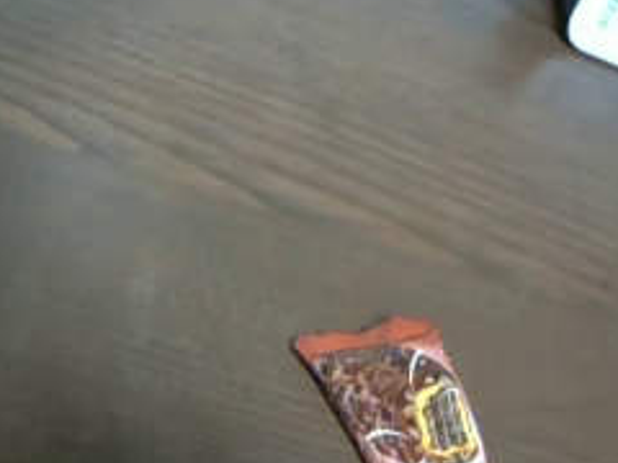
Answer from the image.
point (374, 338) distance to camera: 0.28 m.
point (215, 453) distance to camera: 0.25 m.
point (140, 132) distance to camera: 0.32 m.
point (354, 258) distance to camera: 0.32 m.
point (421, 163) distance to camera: 0.38 m.
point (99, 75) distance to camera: 0.34 m.
